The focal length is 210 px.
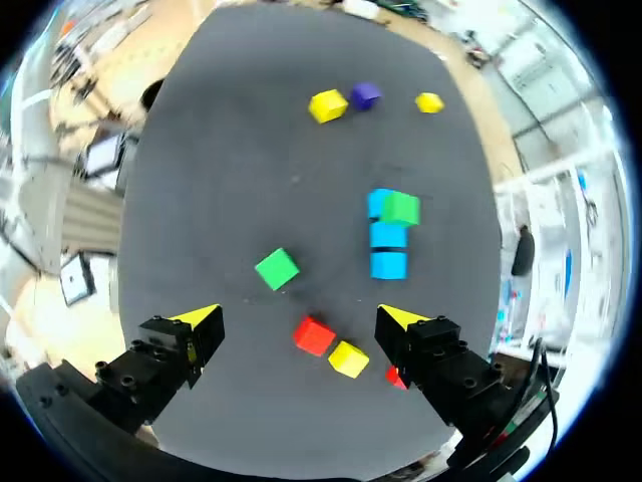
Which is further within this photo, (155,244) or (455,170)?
(455,170)

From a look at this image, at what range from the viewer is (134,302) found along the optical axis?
0.608 ft

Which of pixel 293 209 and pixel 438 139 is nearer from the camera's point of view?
pixel 293 209

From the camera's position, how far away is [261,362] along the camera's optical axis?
0.210m

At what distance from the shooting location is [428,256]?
26.8 cm

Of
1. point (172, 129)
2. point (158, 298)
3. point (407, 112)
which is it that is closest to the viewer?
point (158, 298)

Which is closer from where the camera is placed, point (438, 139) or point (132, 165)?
point (132, 165)

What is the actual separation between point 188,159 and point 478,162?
0.536 metres

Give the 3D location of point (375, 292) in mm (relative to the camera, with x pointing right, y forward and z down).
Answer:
(85, 245, 73)

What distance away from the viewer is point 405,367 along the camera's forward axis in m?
0.068

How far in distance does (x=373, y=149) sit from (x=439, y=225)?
15.3 centimetres

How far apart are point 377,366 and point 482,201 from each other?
36.1 cm

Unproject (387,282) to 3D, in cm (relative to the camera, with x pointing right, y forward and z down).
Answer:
(10.2, 25.0, 6.2)

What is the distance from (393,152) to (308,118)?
0.131 m

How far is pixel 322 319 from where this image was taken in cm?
22.9

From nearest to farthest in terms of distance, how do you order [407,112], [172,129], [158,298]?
[158,298] < [172,129] < [407,112]

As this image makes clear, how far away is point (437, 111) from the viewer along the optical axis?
319 millimetres

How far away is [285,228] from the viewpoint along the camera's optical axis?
9.15 inches

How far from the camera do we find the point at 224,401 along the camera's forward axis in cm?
19.3

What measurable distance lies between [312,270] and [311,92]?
25.0 cm

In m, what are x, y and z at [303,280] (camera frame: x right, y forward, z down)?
(-0.004, 0.230, 0.052)

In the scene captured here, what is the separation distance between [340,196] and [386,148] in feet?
0.368

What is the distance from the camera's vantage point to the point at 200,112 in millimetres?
227
